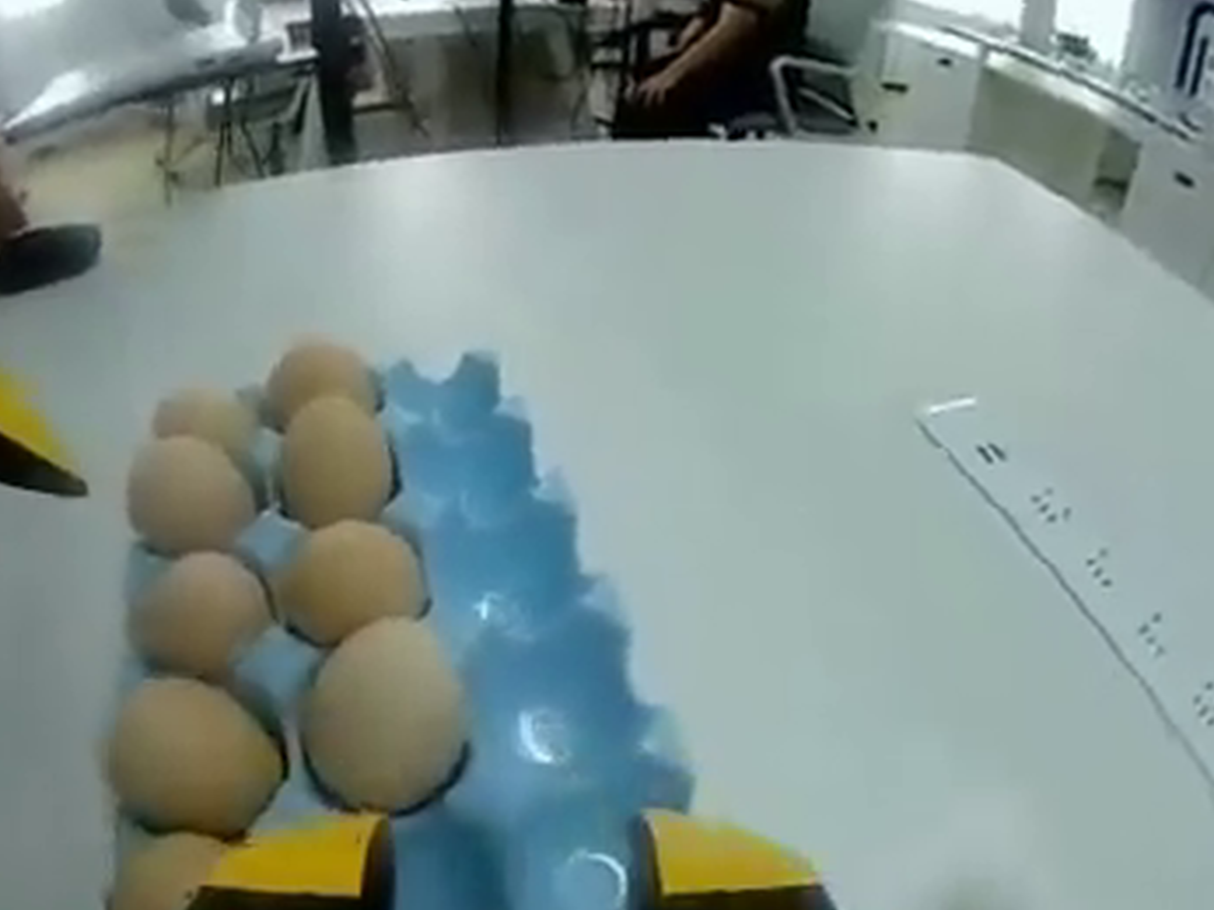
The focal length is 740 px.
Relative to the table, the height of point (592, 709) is 25mm.
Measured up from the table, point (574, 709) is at 24mm.
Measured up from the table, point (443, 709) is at 51mm.
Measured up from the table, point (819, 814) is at 0mm.
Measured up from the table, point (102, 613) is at 0mm.
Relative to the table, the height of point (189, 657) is 44mm.
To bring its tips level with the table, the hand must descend 77mm.
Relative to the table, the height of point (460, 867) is 27mm.
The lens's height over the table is 203mm.
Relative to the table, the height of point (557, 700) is 25mm.
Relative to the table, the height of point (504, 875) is 28mm.
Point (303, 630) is 42mm above the table.
